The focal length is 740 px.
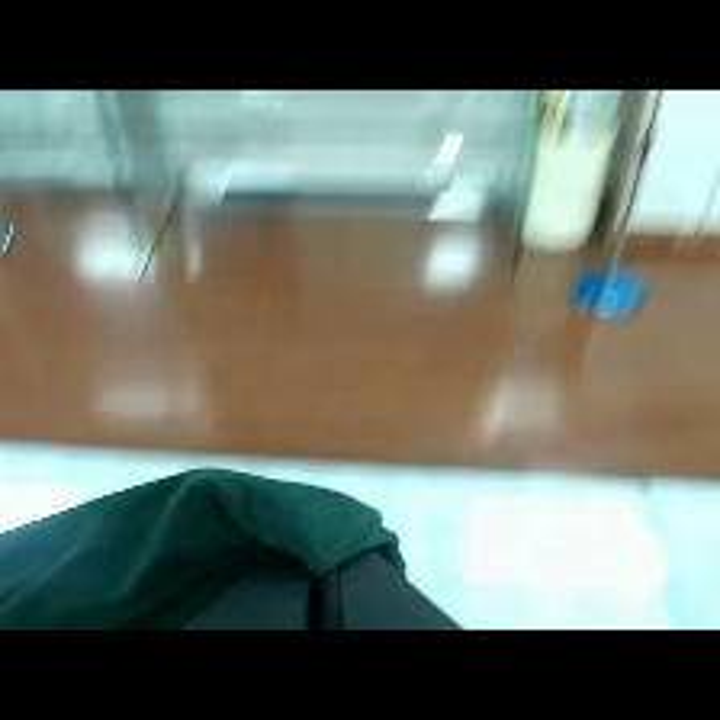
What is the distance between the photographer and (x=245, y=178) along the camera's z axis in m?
1.221

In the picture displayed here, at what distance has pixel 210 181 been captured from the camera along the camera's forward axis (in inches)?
48.38

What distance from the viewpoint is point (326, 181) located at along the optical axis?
3.962 ft

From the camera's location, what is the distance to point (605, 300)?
1.057 m
